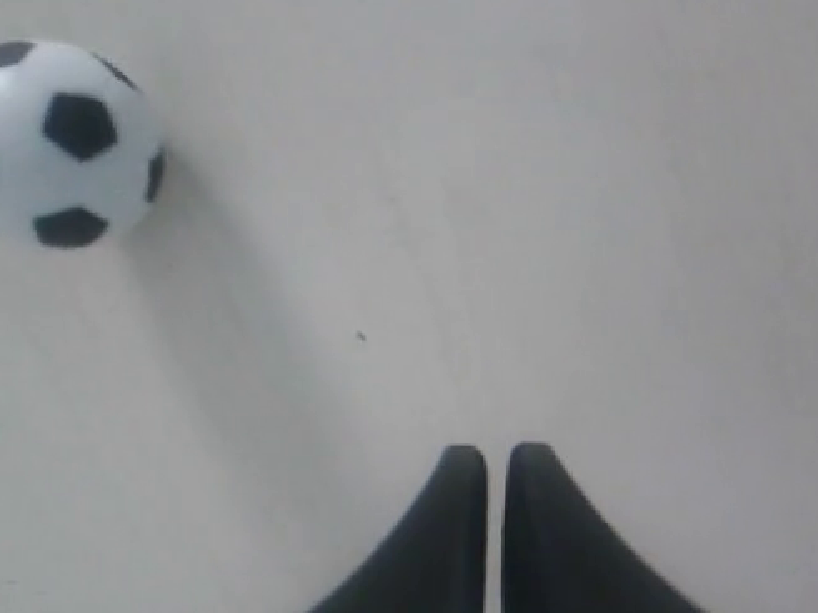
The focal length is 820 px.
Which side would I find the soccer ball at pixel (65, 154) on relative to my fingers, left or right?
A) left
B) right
A) left
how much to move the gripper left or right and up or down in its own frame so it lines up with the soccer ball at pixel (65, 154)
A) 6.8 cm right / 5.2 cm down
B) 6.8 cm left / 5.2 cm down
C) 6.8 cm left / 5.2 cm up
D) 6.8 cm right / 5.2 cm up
C) 6.8 cm left / 5.2 cm up
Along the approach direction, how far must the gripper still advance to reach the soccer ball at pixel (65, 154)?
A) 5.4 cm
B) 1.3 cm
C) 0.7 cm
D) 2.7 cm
D) 2.7 cm
